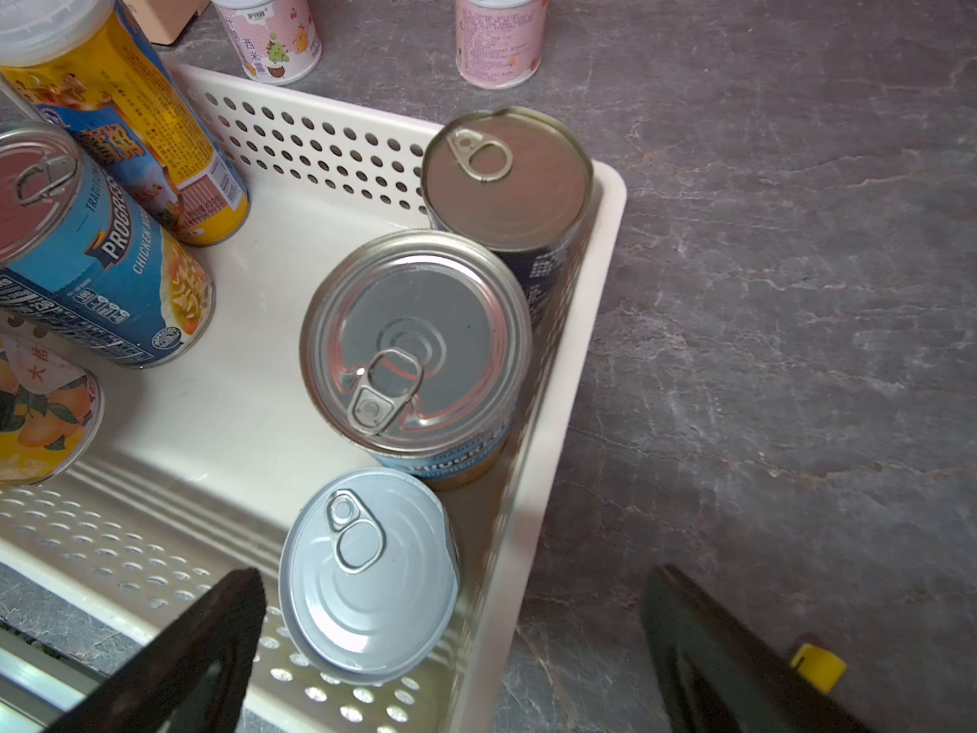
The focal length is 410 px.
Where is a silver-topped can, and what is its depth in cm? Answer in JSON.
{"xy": [508, 166], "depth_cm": 17.9}
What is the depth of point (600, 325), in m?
0.27
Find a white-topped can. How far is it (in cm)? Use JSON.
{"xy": [272, 32], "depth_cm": 33.9}
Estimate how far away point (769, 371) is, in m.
0.25
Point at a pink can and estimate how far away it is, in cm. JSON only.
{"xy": [499, 26], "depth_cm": 31.1}
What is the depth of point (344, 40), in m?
0.39
